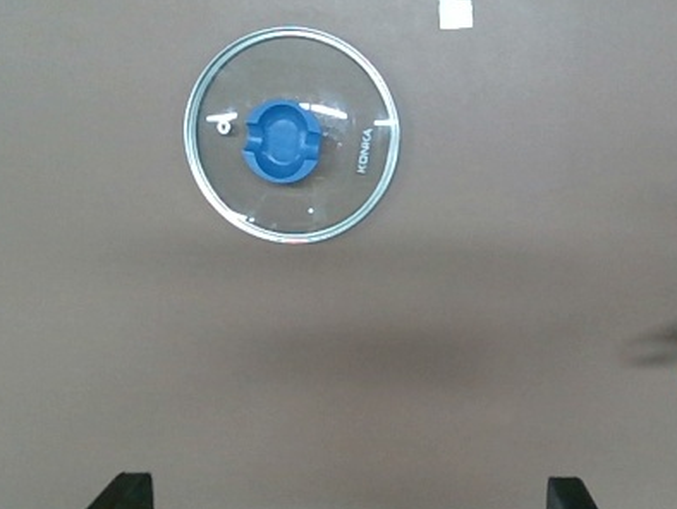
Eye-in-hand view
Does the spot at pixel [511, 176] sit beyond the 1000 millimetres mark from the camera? nope
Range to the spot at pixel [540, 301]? 554 millimetres
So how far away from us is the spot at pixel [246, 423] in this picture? 599 millimetres
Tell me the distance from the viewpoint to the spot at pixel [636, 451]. 574 millimetres
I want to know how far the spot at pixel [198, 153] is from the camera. 547 millimetres
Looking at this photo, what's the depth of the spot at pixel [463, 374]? 573 millimetres
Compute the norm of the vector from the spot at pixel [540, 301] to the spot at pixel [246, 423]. 278 millimetres
